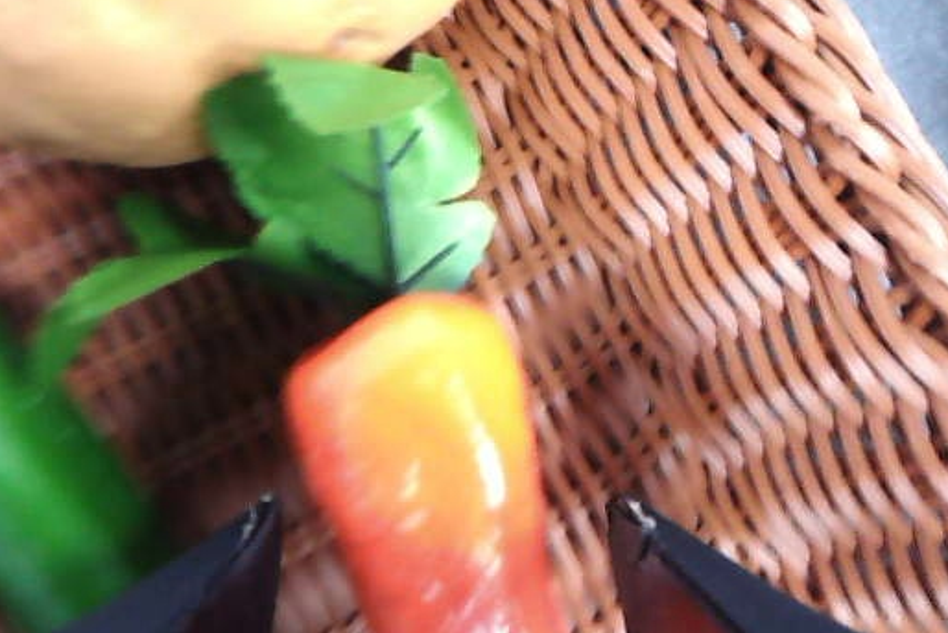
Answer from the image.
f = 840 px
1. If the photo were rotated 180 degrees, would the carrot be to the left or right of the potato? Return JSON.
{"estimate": "left"}
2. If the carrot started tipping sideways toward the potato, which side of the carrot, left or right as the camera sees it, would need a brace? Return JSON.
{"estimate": "left"}
